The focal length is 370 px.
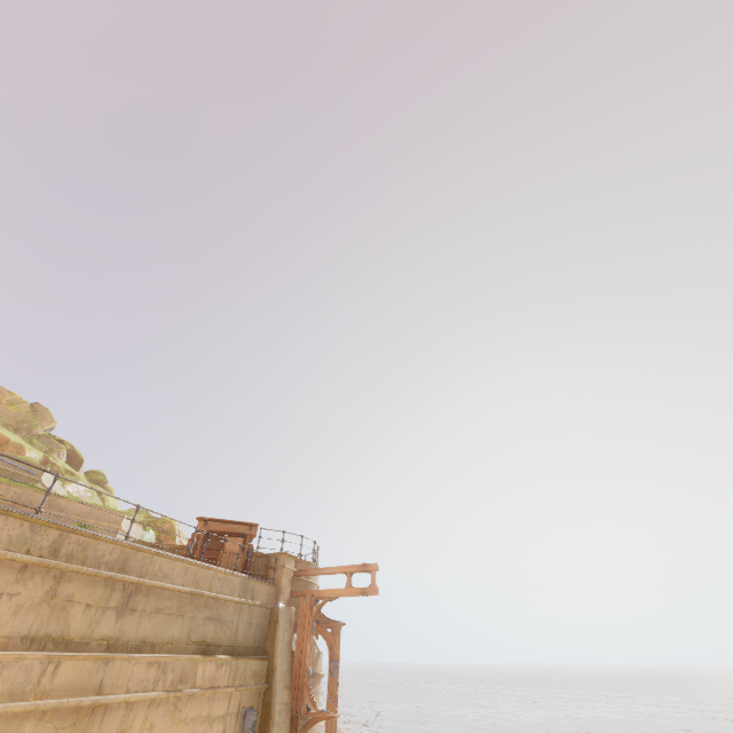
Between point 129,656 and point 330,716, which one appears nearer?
point 129,656

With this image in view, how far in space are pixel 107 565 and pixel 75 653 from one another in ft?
5.21

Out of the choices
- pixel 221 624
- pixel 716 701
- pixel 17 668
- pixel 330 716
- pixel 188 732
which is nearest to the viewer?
pixel 17 668

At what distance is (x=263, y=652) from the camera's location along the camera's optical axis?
40.3 ft

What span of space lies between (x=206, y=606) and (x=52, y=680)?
13.5 feet

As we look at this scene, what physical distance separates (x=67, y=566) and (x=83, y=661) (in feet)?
6.13

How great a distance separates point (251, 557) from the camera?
14.2m

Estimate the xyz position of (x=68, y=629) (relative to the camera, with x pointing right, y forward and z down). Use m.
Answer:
(-5.99, 7.36, 5.28)

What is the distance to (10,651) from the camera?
21.3 ft

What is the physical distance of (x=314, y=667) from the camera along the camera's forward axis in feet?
45.3

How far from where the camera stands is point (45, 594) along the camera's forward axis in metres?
7.14

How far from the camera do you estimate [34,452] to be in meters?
21.2

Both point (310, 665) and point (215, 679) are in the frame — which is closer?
point (215, 679)

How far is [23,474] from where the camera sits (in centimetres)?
1455

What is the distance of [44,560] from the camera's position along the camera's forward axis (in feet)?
23.4

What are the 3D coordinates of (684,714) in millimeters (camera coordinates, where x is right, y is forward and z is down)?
(49132, 56656, 53735)

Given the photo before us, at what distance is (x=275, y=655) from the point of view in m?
12.1

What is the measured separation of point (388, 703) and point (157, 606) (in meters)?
80.7

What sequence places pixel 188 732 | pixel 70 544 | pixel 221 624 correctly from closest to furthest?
1. pixel 70 544
2. pixel 188 732
3. pixel 221 624

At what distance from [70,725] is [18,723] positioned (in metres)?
1.00

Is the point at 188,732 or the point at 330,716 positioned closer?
the point at 188,732

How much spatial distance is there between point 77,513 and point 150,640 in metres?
7.70

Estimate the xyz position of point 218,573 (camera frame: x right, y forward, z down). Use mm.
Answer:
(-4540, 11219, 6328)
